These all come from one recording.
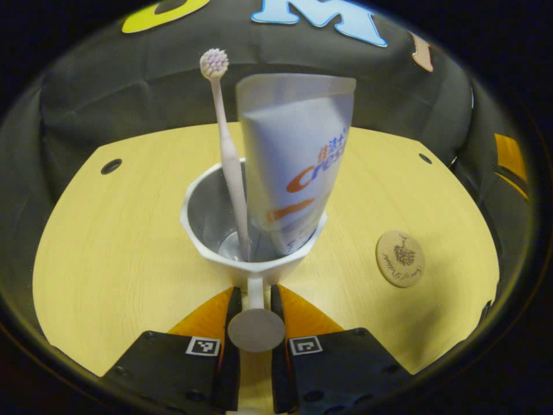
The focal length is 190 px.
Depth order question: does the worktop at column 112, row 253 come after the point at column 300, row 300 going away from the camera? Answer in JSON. {"estimate": true}
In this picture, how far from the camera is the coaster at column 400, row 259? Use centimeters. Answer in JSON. {"estimate_cm": 20.5}
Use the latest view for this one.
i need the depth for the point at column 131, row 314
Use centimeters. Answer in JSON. {"estimate_cm": 11.8}
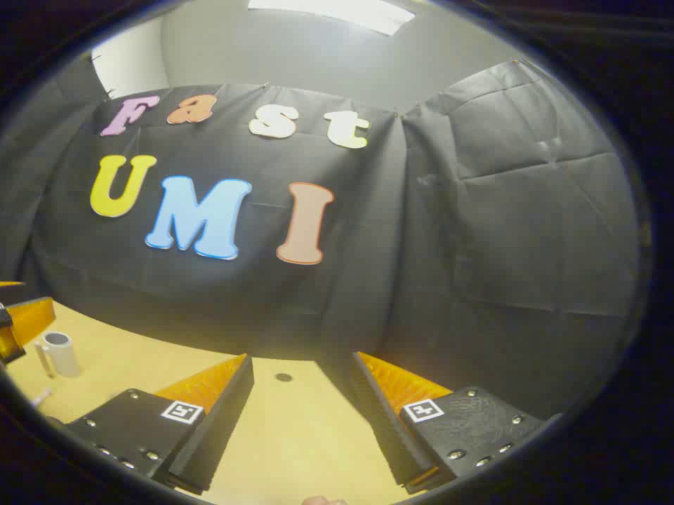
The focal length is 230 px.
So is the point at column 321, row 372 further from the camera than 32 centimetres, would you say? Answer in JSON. {"estimate": true}
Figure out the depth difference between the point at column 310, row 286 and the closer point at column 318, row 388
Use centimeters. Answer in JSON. {"estimate_cm": 33.1}
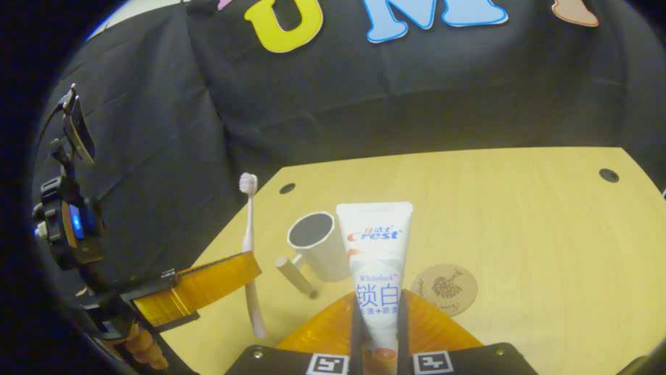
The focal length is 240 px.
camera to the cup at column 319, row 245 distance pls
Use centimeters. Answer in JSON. {"estimate_cm": 31.9}
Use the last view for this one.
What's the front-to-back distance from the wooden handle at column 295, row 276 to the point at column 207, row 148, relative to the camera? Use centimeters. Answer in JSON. {"estimate_cm": 75.1}
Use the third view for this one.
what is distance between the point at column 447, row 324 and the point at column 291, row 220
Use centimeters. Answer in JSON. {"estimate_cm": 54.7}
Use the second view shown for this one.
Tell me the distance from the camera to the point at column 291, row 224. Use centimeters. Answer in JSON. {"estimate_cm": 83.5}
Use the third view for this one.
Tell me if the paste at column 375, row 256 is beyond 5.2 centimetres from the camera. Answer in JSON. {"estimate": true}
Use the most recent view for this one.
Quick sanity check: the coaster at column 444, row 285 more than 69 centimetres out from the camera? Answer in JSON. {"estimate": false}
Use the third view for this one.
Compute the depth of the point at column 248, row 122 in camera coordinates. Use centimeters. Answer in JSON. {"estimate_cm": 103.4}
